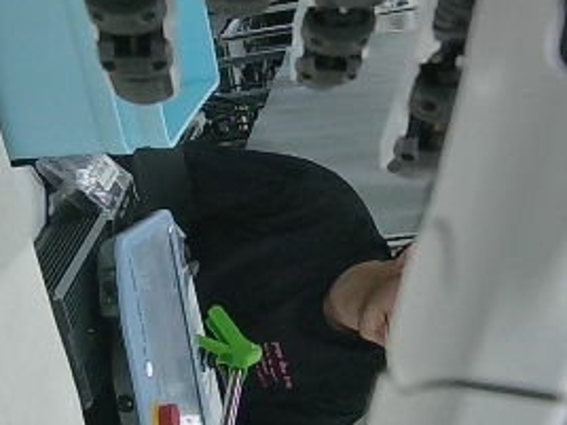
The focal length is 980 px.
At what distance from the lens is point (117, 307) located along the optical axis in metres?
0.882

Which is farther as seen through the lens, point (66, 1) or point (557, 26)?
point (66, 1)

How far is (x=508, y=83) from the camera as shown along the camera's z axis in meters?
0.079

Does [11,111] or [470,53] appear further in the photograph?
[11,111]

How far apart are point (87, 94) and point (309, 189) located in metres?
1.024

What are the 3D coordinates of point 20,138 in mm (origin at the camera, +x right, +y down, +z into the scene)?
(-190, -53, 696)

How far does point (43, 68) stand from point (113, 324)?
301 millimetres

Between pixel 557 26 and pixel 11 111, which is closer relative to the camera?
pixel 557 26

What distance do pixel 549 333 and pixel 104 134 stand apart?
62.4 centimetres

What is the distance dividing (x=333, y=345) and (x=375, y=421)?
5.288 ft

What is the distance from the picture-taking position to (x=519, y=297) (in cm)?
8.4

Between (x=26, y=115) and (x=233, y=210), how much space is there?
98.4cm

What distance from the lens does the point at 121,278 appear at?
0.889 meters

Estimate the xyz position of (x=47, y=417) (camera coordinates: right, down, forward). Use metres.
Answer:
(-0.174, 0.151, 0.712)

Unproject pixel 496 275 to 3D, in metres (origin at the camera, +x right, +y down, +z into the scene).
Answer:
(0.018, 0.005, 0.084)

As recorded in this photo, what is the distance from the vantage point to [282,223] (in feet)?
5.482

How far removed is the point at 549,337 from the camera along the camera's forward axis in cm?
8.6

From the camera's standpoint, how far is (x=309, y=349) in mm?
1694

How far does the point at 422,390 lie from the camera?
91 millimetres

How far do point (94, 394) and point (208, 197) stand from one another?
2.654ft

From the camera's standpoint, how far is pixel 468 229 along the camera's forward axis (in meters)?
0.085
